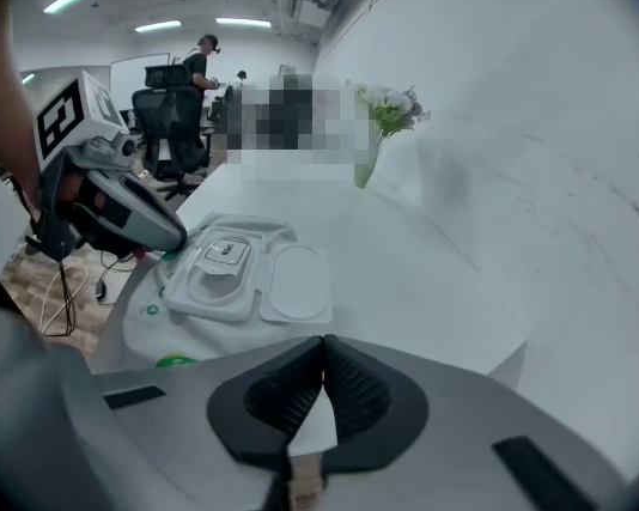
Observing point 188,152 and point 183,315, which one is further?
point 188,152

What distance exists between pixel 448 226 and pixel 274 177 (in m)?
0.51

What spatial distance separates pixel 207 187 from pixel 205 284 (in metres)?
0.30

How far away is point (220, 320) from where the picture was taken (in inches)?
4.47

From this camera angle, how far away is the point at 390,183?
0.72m

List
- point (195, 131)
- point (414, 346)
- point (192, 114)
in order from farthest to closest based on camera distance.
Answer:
point (195, 131) → point (192, 114) → point (414, 346)

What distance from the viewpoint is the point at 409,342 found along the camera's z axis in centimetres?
19.3

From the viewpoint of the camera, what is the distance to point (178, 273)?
0.13 meters

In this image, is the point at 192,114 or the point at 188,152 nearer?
the point at 192,114

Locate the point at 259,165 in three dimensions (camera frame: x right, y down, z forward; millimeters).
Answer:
(-186, -273, 504)

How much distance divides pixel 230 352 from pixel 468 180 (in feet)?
2.00

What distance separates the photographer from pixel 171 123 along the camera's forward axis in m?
1.01

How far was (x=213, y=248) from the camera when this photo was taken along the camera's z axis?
0.15 meters

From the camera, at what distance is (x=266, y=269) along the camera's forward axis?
0.16 metres

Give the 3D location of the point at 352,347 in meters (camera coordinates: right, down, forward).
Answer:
(0.019, 0.053, 0.098)

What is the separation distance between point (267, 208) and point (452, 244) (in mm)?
482

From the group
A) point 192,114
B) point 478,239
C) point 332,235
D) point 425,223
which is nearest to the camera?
point 332,235

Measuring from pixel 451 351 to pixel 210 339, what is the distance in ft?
0.89

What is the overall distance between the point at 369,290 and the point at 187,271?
0.690 feet

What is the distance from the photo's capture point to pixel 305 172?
54.6 cm

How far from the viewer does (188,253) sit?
0.475ft

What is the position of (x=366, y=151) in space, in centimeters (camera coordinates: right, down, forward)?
(14.6, -31.9, 50.1)
